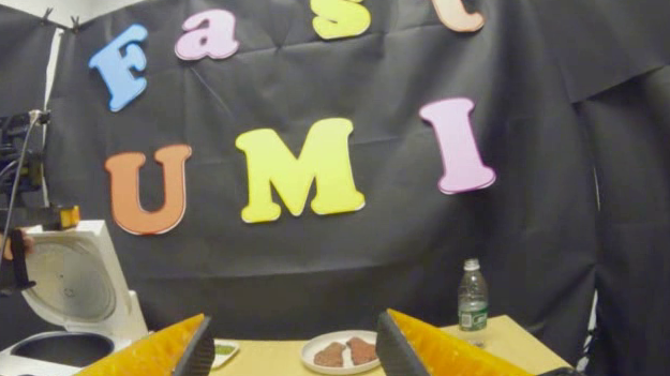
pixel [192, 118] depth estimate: 99 centimetres
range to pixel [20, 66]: 77 centimetres
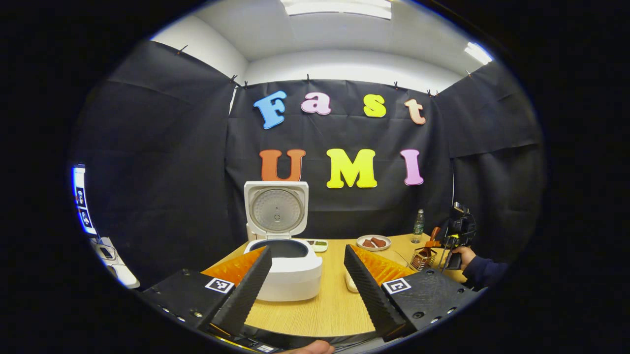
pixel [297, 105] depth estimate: 106 centimetres
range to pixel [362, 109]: 105 centimetres
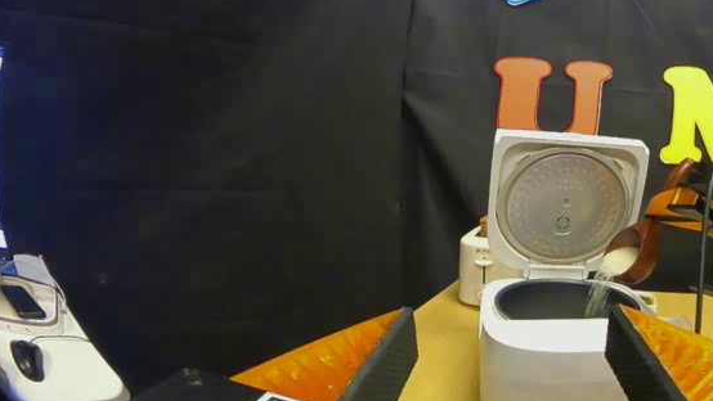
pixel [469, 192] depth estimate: 107 centimetres
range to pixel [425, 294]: 121 centimetres
